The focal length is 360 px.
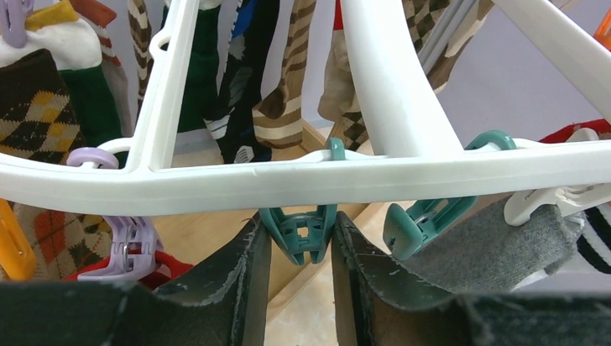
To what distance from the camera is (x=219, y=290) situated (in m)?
0.072

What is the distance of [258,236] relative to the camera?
113 millimetres

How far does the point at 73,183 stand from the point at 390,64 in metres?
0.090

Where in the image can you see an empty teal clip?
(302,232)

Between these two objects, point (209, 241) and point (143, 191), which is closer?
point (143, 191)

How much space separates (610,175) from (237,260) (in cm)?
9.3

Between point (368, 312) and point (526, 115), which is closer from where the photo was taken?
point (368, 312)

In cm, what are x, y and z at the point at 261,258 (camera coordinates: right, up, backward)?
(-1.3, -2.5, -10.8)

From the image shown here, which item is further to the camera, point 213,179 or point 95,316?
point 213,179

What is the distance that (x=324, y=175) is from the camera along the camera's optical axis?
0.280ft

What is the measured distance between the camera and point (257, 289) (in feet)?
0.306

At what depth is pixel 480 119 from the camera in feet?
2.240

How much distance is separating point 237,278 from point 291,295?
0.484 m

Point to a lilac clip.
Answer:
(133,249)

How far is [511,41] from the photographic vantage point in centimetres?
59.9

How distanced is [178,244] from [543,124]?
60.6cm

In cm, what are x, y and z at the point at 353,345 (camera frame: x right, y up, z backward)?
(1.2, -4.4, -9.1)

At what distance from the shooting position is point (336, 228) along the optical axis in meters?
0.127

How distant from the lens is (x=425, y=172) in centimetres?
8.4
